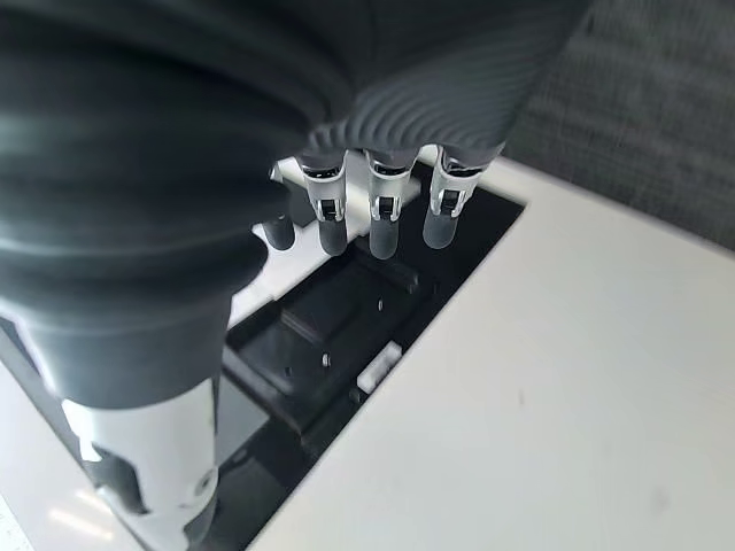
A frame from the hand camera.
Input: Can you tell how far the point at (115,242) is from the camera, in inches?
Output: around 1.7in
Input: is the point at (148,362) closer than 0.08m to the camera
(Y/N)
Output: Y
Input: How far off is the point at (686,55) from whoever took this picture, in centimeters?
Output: around 46.6cm
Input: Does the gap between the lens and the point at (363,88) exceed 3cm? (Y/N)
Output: Y
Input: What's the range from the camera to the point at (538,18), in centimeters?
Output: around 5.6cm
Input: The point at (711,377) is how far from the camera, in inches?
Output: around 13.5in
